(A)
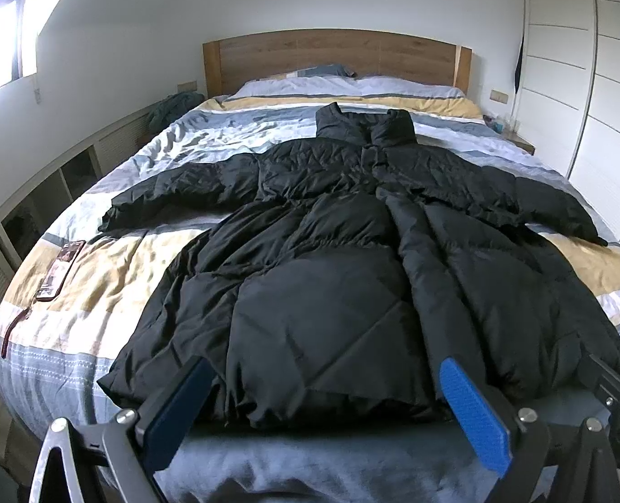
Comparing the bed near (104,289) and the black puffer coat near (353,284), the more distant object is the bed.
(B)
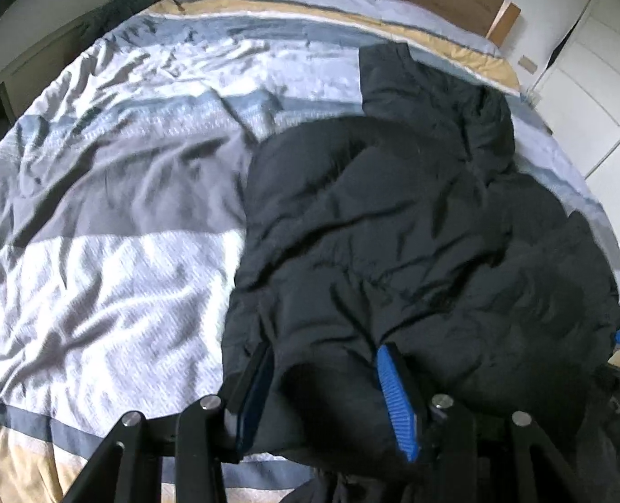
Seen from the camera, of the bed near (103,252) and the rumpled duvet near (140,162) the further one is the rumpled duvet.
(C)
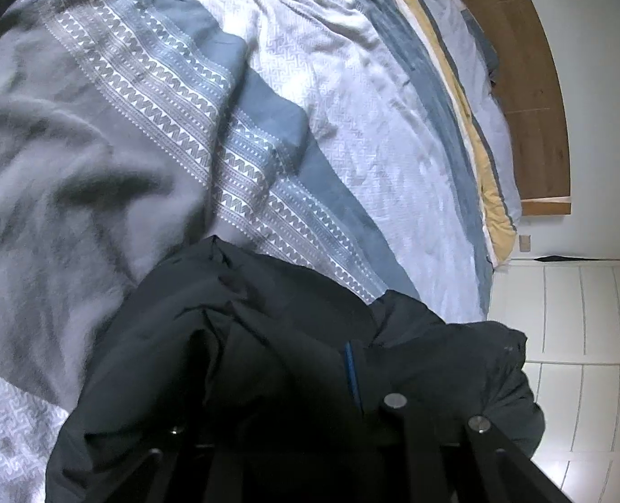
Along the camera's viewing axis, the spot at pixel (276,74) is 7.7 inches out.
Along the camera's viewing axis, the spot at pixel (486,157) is 34.4 inches out.
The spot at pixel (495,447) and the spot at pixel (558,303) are 78.0 inches apart.
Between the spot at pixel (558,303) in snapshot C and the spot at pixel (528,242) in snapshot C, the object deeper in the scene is the spot at pixel (528,242) in snapshot C.
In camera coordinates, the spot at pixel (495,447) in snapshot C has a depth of 2.0 inches.
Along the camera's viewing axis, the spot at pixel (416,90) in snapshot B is 12.5 inches out.
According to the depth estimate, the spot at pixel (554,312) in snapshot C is 48.2 inches from the camera.
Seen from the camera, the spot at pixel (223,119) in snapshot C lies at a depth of 6.2 inches.
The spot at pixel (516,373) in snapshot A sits 6.1 inches from the camera.
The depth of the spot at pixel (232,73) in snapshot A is 64.1 inches.
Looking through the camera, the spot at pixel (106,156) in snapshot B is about 9.8 inches away.
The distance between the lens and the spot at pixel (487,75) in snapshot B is 34.8 inches.
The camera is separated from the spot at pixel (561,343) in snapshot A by 6.9 inches.
